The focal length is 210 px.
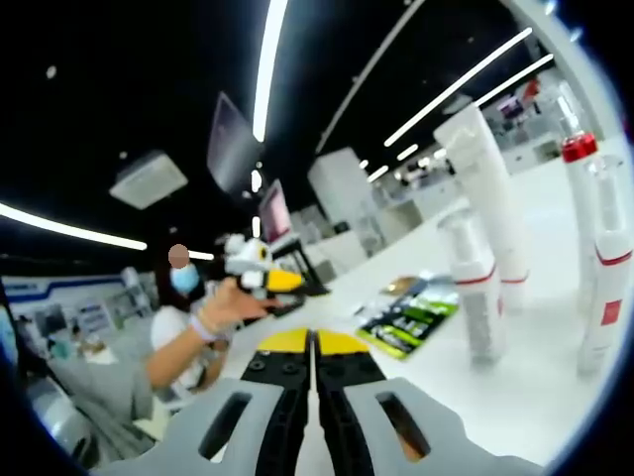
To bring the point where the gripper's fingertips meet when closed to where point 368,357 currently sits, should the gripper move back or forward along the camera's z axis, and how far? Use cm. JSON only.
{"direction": "back", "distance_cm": 5.1}

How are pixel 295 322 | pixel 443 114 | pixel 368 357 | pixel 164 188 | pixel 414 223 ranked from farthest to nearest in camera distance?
pixel 443 114
pixel 414 223
pixel 164 188
pixel 295 322
pixel 368 357

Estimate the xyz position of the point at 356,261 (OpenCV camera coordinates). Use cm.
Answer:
(44.5, 25.1, 221.6)

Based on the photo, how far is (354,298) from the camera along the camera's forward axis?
41.3 cm

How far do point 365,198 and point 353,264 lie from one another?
264.4 centimetres

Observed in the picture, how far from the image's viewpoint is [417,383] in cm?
13.3

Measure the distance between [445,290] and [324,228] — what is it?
4.825 meters

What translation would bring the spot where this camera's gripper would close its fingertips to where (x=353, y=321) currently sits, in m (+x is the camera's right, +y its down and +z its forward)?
(0.051, 0.081, 0.191)

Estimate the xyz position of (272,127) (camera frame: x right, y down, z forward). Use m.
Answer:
(-0.689, -1.830, 3.115)

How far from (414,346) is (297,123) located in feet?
12.384

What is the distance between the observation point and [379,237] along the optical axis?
11.400 ft

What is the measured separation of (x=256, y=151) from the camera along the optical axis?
76.0 cm

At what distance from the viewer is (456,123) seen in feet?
0.416

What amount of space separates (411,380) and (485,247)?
130 mm

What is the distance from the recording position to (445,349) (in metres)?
0.152

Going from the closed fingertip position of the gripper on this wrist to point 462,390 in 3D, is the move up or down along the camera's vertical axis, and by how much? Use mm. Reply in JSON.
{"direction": "down", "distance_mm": 59}

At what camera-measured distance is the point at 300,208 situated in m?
5.160

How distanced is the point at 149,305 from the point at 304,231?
13.708 feet

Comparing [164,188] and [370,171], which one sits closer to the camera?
[164,188]

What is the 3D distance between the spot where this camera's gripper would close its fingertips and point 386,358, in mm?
120

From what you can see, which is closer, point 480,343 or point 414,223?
point 480,343

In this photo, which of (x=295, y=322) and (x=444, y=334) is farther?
(x=295, y=322)

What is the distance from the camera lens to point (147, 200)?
238.1 cm

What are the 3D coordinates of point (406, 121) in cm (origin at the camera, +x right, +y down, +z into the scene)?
(211.8, -267.2, 398.3)

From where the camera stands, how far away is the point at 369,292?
1.348ft

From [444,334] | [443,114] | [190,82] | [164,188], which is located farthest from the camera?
[443,114]

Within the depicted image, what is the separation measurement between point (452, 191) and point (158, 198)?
414.6cm
